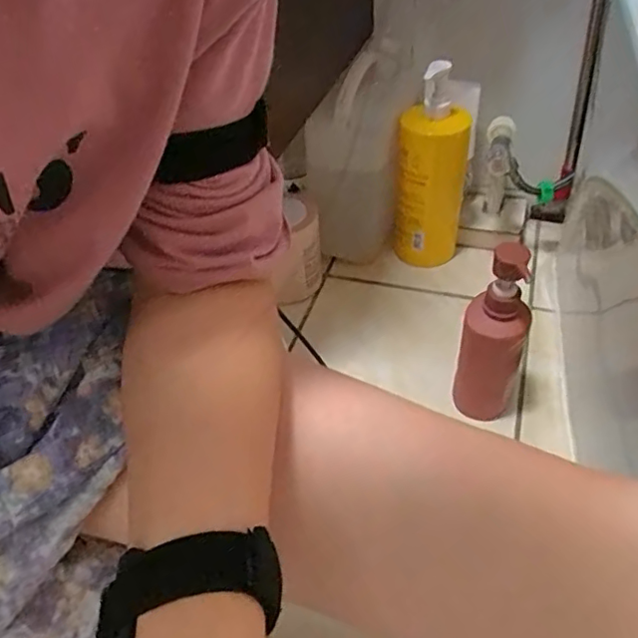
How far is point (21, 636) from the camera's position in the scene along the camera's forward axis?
1.077 feet

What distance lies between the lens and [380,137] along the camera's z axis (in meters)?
0.836

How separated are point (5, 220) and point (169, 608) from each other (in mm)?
139

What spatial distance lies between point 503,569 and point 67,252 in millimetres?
220

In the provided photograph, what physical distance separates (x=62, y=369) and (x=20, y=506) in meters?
0.068

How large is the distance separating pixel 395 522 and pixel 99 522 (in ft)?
0.522

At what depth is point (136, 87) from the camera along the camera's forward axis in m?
0.200

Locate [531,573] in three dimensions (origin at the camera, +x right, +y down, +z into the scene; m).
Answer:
(0.084, 0.101, 0.231)

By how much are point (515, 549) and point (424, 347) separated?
580 mm

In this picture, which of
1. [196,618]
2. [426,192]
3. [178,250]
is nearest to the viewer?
[196,618]

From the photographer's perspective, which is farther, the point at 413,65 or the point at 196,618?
the point at 413,65

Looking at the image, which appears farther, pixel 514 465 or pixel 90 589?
pixel 90 589

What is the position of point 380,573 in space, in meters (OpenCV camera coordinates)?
(0.027, 0.112, 0.257)

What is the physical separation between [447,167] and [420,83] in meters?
0.140

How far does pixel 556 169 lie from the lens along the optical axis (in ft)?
2.862

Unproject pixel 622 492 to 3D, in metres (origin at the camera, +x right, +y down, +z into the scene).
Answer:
(0.127, 0.073, 0.244)

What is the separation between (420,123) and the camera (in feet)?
2.593

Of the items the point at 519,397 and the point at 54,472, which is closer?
the point at 54,472

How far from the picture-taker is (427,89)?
770 millimetres

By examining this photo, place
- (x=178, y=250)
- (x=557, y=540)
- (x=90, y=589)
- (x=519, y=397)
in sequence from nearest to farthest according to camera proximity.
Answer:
(x=557, y=540), (x=178, y=250), (x=90, y=589), (x=519, y=397)

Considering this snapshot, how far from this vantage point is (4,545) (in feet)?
0.940

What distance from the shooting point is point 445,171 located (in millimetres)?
780

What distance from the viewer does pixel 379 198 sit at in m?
0.857
